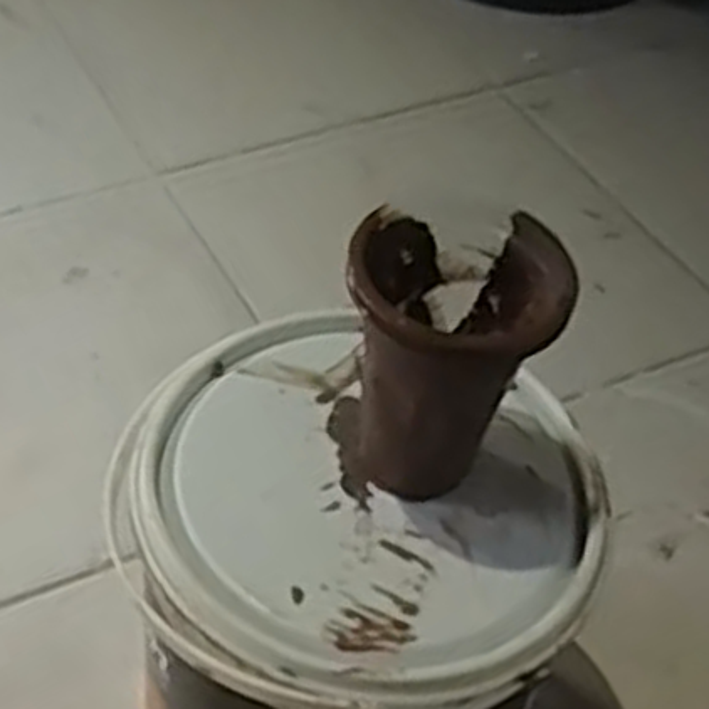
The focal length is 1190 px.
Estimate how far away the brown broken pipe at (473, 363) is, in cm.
42.7
